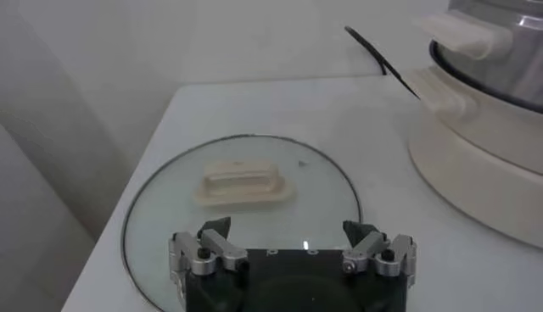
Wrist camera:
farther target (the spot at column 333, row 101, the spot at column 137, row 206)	The spot at column 333, row 101
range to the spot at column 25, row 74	56 cm
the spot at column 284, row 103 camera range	54 cm
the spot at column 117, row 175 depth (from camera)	75 cm
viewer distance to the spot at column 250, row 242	31 cm
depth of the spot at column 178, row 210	34 cm
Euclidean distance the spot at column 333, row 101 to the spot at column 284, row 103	9 cm
